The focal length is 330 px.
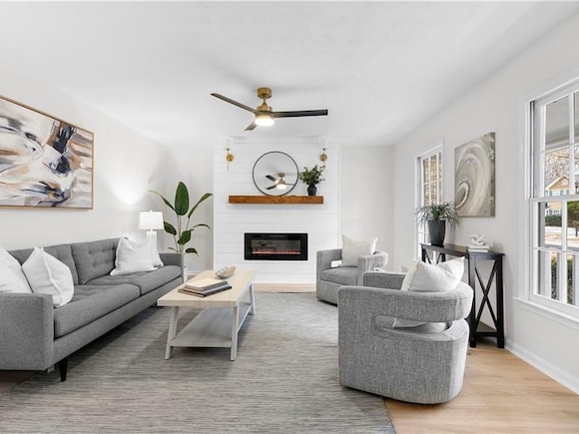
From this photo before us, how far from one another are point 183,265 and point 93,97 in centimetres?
229

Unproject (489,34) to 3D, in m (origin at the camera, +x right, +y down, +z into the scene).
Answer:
(1.48, -1.35, 2.44)

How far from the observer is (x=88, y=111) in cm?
399

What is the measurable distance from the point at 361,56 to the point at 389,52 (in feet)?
0.74

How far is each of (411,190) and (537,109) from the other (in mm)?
2792

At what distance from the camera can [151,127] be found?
494cm

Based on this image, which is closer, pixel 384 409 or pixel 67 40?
pixel 384 409

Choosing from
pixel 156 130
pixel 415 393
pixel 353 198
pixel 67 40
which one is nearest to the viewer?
pixel 415 393

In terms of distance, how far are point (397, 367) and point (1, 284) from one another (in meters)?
2.67

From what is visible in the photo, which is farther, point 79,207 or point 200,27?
point 79,207

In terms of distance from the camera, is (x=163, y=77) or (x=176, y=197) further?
(x=176, y=197)

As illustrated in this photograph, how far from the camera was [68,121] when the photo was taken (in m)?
3.66

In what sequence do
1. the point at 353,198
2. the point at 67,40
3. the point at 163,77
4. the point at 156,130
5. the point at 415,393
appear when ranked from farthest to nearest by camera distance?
the point at 353,198
the point at 156,130
the point at 163,77
the point at 67,40
the point at 415,393

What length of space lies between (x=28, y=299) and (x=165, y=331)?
1.39 metres

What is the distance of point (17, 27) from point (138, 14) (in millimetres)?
956

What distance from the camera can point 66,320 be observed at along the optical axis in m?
2.32

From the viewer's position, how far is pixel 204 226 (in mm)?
6330

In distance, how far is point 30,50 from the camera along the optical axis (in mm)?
2725

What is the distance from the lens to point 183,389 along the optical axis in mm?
2255

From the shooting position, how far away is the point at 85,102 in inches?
154

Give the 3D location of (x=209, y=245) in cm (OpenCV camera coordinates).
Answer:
(-152, 55, 631)

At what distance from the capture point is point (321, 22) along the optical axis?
2317 mm

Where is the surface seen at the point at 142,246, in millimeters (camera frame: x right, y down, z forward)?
(-1796, 365, 4062)
